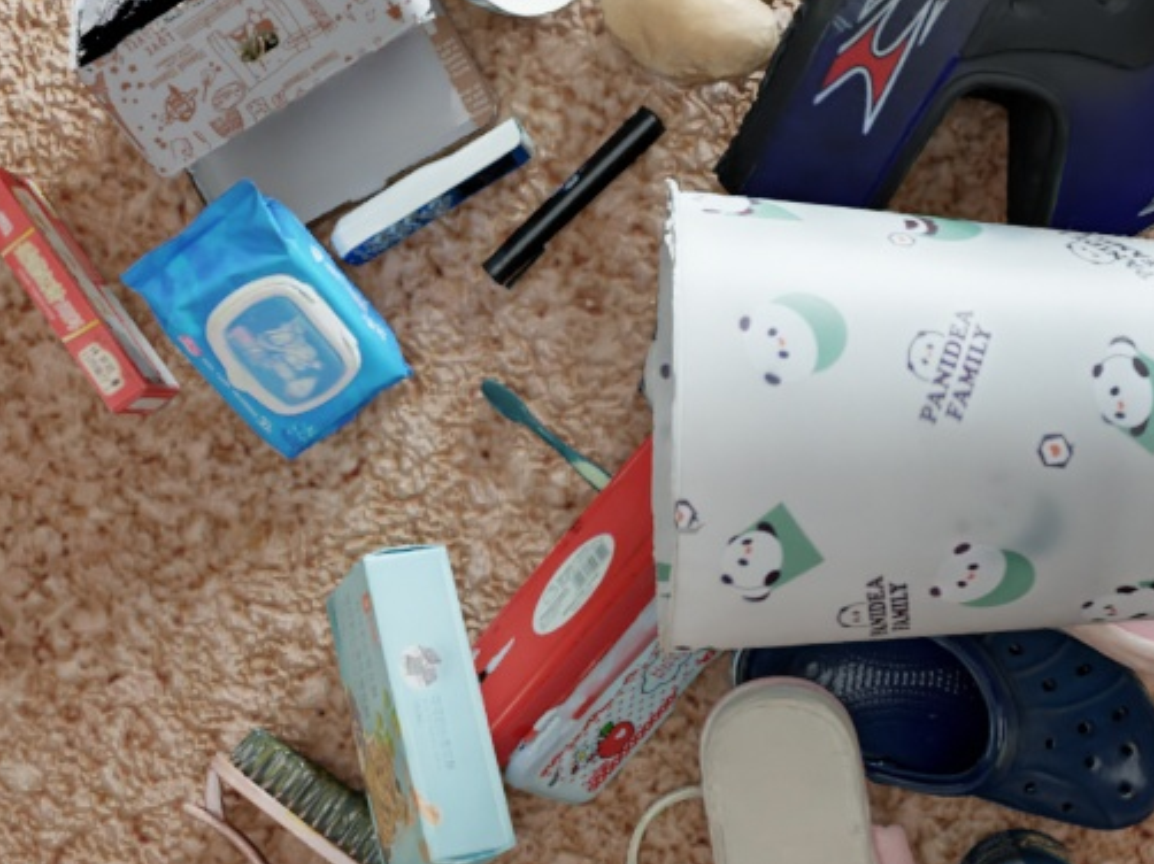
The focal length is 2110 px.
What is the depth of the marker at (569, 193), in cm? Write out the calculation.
Edges: (656, 113), (491, 279)
Actual size across the line of sight ≈ 13.3 cm
Apparent size = sqrt((656 - 491)^2 + (279 - 113)^2) = 234 px
Distance = focal length * actual size / apparent size = 2110 * 13.3 / 234 = 119.9 cm
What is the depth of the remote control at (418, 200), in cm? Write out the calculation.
Edges: (333, 252), (525, 132)
Actual size across the line of sight ≈ 12.7 cm
Apparent size = sqrt((525 - 333)^2 + (252 - 132)^2) = 226 px
Distance = focal length * actual size / apparent size = 2110 * 12.7 / 226 = 118.6 cm
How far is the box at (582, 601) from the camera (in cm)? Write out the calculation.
Edges: (650, 439), (513, 788)
Actual size across the line of sight ≈ 20.9 cm
Apparent size = sqrt((650 - 513)^2 + (788 - 439)^2) = 375 px
Distance = focal length * actual size / apparent size = 2110 * 20.9 / 375 = 117.6 cm
